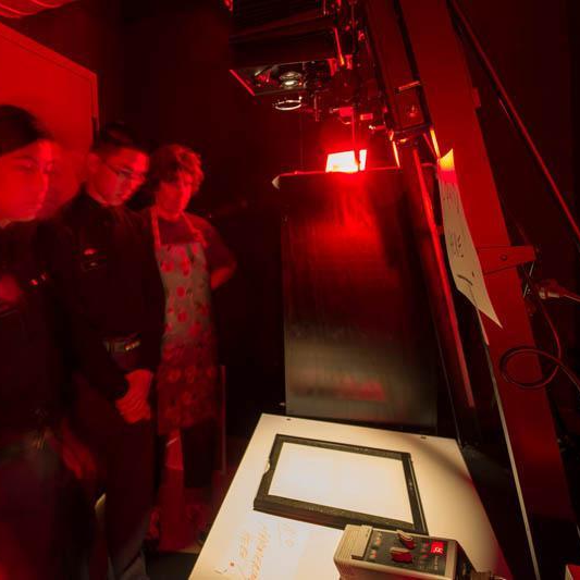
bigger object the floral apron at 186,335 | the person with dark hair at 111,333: the person with dark hair
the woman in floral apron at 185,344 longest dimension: 5 feet
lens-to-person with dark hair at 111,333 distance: 6 feet
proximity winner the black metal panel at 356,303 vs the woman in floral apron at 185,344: the black metal panel
